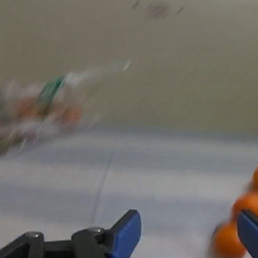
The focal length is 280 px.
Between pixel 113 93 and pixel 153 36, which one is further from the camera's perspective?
pixel 113 93

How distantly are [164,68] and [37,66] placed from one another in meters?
0.243

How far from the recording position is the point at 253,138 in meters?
0.479

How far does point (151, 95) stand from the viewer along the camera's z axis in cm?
51.4

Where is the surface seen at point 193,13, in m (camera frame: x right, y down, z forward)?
(0.101, -0.198, 0.449)

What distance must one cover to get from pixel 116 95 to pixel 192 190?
0.256 meters

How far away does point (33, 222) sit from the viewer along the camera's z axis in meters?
0.286

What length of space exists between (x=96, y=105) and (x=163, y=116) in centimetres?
12.8

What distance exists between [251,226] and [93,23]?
453mm

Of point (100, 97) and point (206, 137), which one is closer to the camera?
point (206, 137)

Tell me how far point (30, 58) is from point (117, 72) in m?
0.177

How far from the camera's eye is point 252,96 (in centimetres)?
48.5

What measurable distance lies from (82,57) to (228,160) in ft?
1.019

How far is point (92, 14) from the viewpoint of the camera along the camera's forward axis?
475mm

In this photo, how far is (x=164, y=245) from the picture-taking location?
250mm

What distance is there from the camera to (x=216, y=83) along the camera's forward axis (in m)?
0.488

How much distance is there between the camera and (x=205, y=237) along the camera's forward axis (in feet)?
0.834

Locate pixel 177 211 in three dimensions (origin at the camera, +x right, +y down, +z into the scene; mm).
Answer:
(51, 88, 295)

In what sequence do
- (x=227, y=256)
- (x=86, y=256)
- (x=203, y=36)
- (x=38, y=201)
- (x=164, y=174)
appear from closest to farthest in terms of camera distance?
1. (x=86, y=256)
2. (x=227, y=256)
3. (x=38, y=201)
4. (x=164, y=174)
5. (x=203, y=36)

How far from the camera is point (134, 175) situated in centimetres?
36.9

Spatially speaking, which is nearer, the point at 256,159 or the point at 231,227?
the point at 231,227

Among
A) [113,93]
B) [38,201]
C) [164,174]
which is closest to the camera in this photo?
[38,201]

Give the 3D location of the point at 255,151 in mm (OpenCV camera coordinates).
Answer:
(205, 35, 429)
